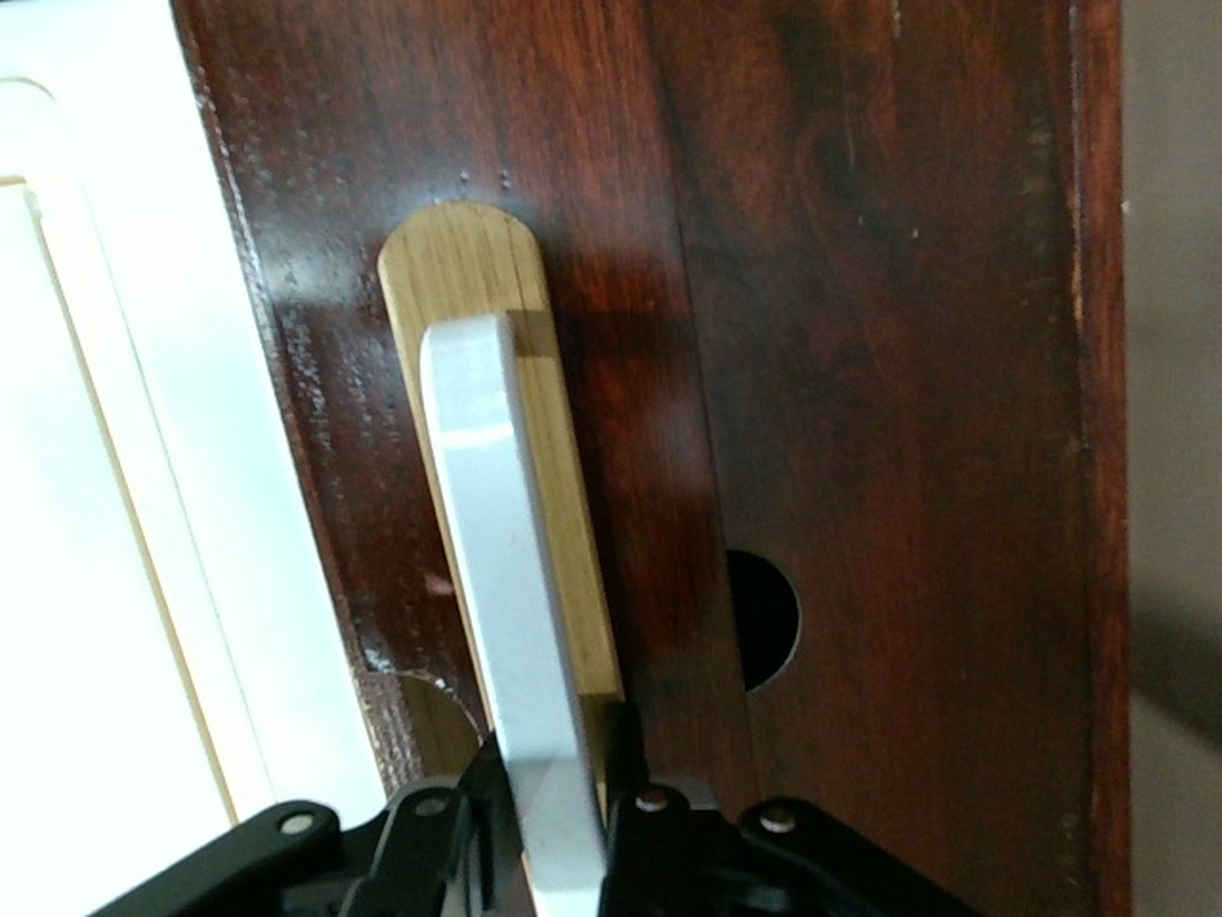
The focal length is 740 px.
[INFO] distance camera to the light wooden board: 14.8 centimeters
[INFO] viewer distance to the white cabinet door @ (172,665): 18.9 centimeters
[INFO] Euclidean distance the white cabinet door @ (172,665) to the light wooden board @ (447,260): 12.9 centimeters
